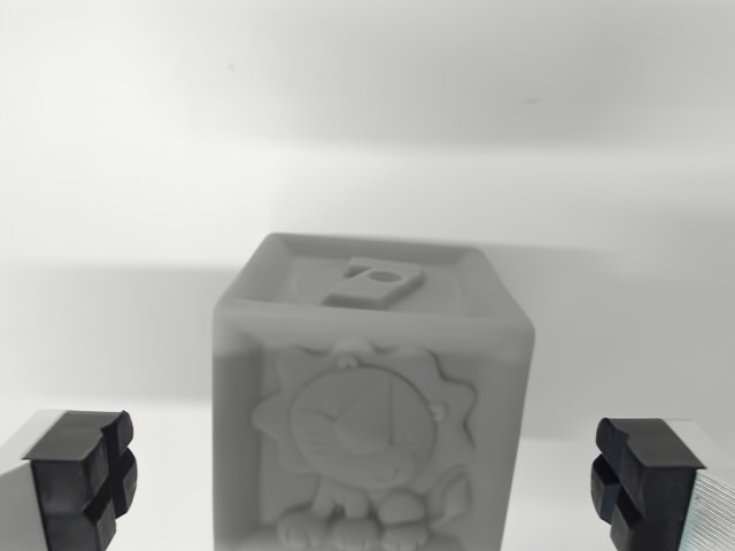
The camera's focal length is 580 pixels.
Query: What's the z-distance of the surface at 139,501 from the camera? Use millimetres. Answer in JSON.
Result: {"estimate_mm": 171}
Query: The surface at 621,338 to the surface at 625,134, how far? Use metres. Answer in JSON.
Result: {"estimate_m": 0.053}
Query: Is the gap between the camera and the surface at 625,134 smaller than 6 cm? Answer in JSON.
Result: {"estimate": false}
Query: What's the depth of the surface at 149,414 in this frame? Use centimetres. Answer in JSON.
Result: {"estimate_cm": 16.2}
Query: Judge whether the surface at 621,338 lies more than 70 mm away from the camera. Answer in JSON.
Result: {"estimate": true}
